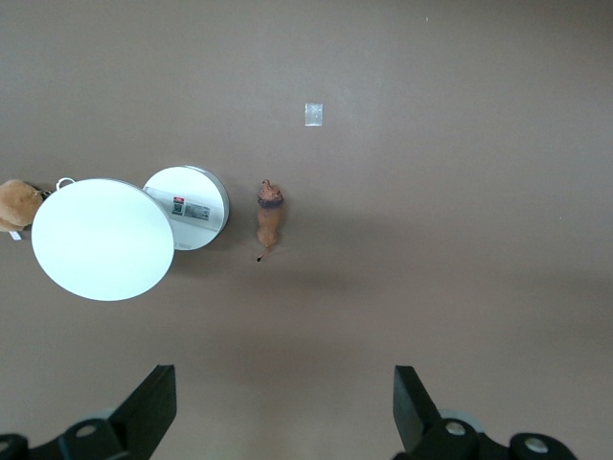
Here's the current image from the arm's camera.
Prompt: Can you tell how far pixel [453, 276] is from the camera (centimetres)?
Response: Roughly 57.6 cm

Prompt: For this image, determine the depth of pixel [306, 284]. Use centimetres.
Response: Roughly 57.5 cm

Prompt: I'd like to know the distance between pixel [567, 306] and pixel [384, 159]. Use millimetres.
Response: Roughly 382 mm

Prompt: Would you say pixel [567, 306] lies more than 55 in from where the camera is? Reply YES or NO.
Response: NO

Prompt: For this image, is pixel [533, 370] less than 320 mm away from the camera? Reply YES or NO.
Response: NO

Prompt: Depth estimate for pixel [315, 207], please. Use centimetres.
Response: Roughly 54.8 cm

